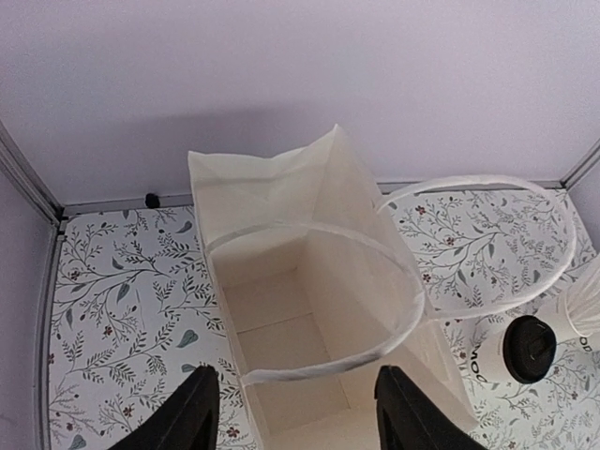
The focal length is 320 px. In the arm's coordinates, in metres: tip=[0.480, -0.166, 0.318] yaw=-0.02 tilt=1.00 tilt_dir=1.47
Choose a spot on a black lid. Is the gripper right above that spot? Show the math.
Black lid: pixel (530, 341)
Where the gripper would land: (269, 393)
Error right in the picture ≈ 0.306 m
Error up in the picture ≈ 0.026 m
Picture right, in the arm's axes = (cos(yaw), sin(yaw)) = (cos(-0.02), sin(-0.02)) = (1.000, -0.020)
Picture up, in the arm's axes = (-sin(yaw), cos(yaw)) = (0.020, 1.000)
Move = error right * picture right + error up * picture up = 0.306 * (1.000, -0.020) + 0.026 * (0.020, 1.000) = (0.307, 0.020) m
New position = tip + move = (0.480, -0.166) + (0.307, 0.020) = (0.787, -0.146) m
Length of the move = sqrt(0.307^2 + 0.020^2) = 0.308 m
Lined up (within 0.02 m)? 0.308 >= 0.02, so no
